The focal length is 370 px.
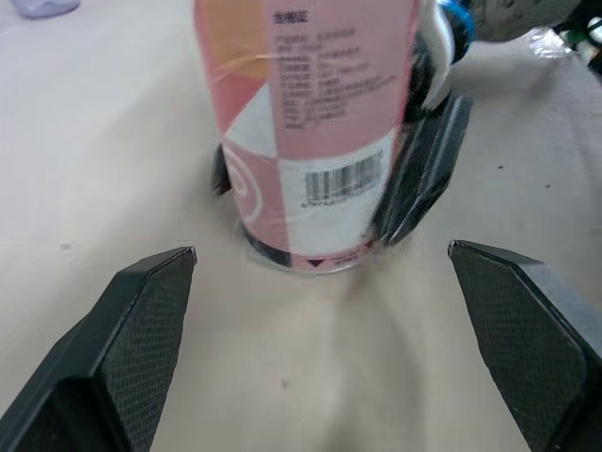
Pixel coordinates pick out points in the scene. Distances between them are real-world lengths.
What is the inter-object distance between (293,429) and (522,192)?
0.433 ft

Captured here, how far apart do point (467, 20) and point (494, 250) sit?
0.140 meters

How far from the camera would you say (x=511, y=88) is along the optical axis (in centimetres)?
22.5

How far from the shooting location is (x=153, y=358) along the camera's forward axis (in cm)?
7.4

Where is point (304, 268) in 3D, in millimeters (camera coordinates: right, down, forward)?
(1, 16, 139)

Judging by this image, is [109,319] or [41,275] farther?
[41,275]

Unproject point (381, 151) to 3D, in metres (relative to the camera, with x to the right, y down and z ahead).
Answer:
(0.024, -0.022, 0.111)

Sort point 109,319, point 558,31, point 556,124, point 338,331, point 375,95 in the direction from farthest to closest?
point 558,31
point 556,124
point 338,331
point 375,95
point 109,319

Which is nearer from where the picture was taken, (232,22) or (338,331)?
(232,22)

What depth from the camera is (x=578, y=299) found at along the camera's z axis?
66 mm

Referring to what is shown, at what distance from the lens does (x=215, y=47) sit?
0.290 ft

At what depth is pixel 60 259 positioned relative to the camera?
0.152m

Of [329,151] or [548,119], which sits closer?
[329,151]

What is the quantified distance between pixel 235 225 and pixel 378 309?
6.9 cm

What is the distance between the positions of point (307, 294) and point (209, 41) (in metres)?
0.083

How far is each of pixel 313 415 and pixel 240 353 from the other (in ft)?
0.095

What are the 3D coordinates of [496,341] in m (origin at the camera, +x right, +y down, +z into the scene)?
(0.042, 0.025, 0.080)

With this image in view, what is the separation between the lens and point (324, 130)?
9.6cm

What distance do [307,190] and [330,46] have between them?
42 millimetres

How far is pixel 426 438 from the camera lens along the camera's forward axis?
3.76 inches

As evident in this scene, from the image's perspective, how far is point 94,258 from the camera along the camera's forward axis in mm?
150

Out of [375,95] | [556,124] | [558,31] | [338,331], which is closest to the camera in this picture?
[375,95]

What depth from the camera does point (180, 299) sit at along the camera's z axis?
93mm
